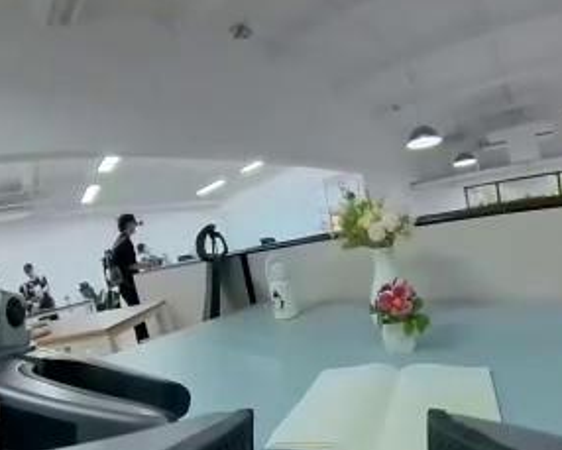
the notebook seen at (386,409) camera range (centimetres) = 32.4
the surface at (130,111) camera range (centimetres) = 265.7
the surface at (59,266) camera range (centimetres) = 469.8
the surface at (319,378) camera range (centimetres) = 46.7
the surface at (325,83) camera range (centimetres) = 424.0
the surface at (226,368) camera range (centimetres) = 61.7
